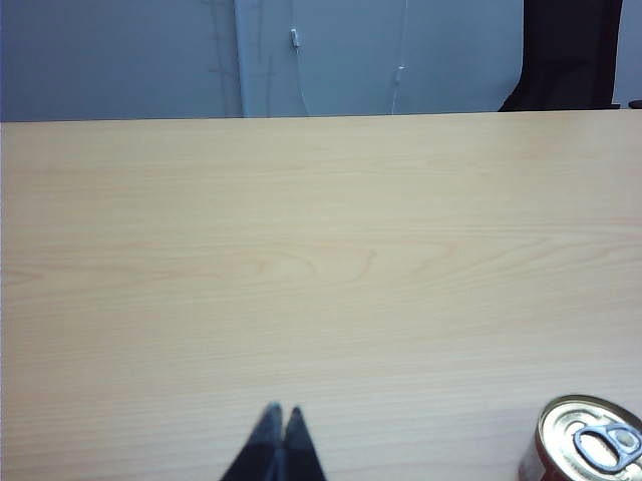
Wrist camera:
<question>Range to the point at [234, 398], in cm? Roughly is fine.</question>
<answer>27 centimetres</answer>
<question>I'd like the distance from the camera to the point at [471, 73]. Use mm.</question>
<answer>1951 millimetres</answer>
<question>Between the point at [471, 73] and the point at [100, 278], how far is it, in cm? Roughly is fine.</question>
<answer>192 centimetres</answer>
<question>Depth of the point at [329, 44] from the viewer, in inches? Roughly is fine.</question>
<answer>72 inches</answer>
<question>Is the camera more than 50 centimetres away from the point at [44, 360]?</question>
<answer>no</answer>
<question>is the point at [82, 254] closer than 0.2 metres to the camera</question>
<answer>no</answer>
